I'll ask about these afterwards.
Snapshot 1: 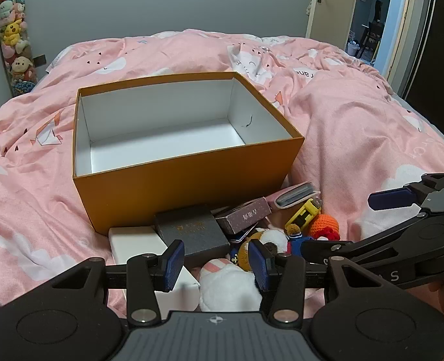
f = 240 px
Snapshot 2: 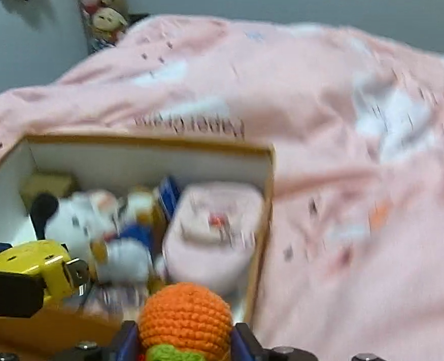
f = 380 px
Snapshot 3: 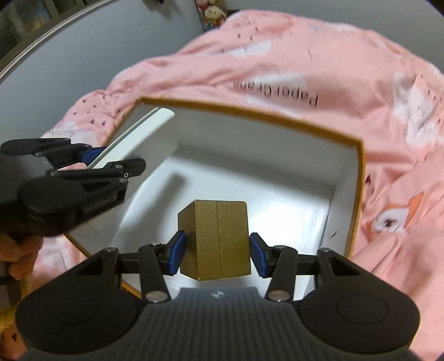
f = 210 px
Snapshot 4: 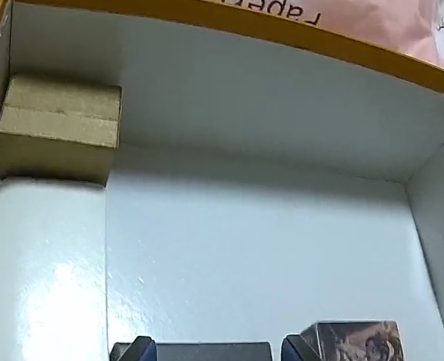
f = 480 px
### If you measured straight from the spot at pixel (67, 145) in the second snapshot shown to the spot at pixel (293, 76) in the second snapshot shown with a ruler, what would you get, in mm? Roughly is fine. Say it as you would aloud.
Three hundred forty millimetres

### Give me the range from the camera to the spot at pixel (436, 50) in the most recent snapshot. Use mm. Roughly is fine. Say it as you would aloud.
Four hundred sixty-six millimetres

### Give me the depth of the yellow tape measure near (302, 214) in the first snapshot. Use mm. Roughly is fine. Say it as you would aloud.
Two hundred eighty millimetres

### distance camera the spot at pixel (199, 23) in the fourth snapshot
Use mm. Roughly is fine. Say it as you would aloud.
Two hundred twenty-nine millimetres

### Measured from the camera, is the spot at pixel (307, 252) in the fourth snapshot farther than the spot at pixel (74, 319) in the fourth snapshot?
Yes

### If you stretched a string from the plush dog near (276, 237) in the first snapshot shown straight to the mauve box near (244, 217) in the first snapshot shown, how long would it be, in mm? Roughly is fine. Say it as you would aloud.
Forty-seven millimetres

